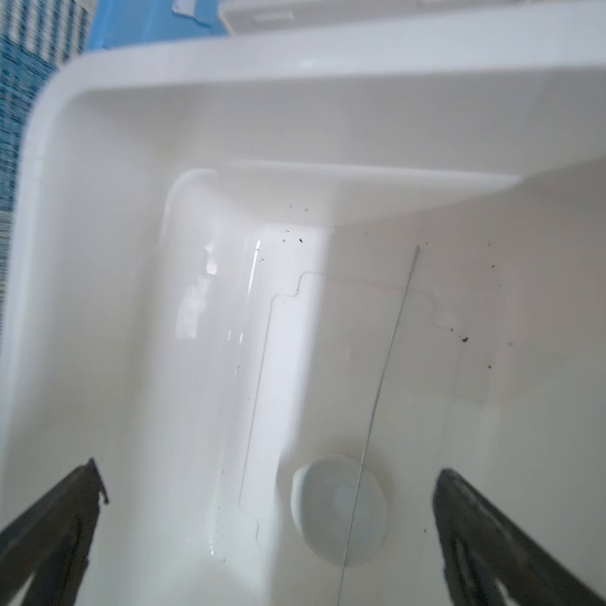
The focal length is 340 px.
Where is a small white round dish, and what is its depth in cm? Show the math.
Pixel: (340, 509)
Opposite edges: (301, 533), (381, 488)
Span in pixels = √((381 − 301)² + (533 − 488)²) = 92 px
Physical span ≈ 6.3 cm
Distance from the camera = focal length × physical span / span in pixels = 340 × 6.3 / 92 = 23.3 cm
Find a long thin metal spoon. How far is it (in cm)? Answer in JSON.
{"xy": [382, 376], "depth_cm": 24.1}
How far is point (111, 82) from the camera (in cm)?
11.8
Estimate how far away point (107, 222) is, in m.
0.16
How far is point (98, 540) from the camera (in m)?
0.19
